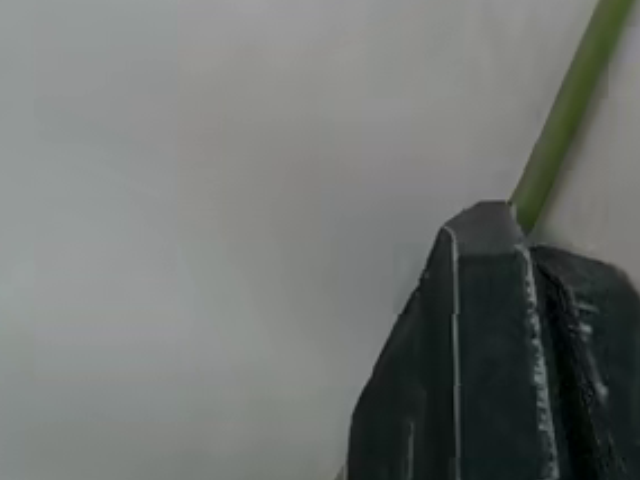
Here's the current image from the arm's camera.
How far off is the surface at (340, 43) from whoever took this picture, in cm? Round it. 11 centimetres, roughly.
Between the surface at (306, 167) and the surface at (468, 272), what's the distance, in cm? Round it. Around 4 centimetres.
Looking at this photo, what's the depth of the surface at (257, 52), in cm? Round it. 12 centimetres.
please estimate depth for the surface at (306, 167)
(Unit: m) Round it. 0.11 metres from the camera.
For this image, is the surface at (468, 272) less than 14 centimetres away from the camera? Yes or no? yes
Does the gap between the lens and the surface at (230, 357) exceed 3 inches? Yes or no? yes
